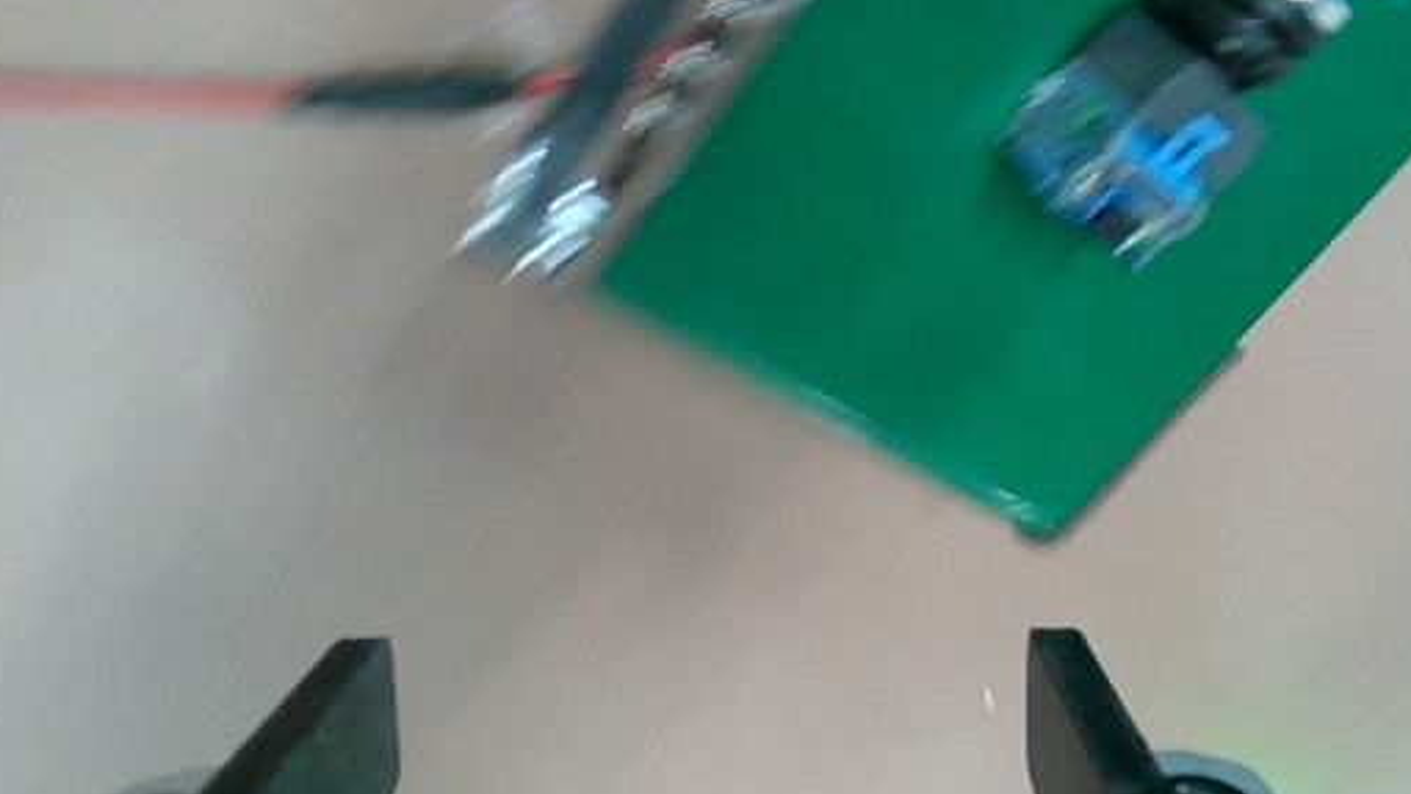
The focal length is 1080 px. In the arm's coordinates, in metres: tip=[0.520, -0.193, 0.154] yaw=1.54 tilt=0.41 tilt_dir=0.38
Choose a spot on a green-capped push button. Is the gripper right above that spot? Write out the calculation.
Green-capped push button: at (1215, 89)
Going straight down, the gripper lands at: (668, 341)
Gap right in the image ≈ 0.119 m
Gap up in the image ≈ 0.056 m
Image right, in the arm's axes = (cos(yaw), sin(yaw)) = (cos(1.54), sin(1.54)) = (0.031, 1.000)
Image up, in the arm's axes = (-sin(yaw), cos(yaw)) = (-1.000, 0.031)
Move = gap right · image right + gap up · image up = 0.119 · (0.031, 1.000) + 0.056 · (-1.000, 0.031) = (-0.052, 0.121) m
Goal = tip + move = (0.520, -0.193) + (-0.052, 0.121) = (0.468, -0.072) m
Distance to move = √((-0.052)² + 0.121²) = 0.132 m
Lined up (within 0.02 m)? 0.132 ≥ 0.02, so no
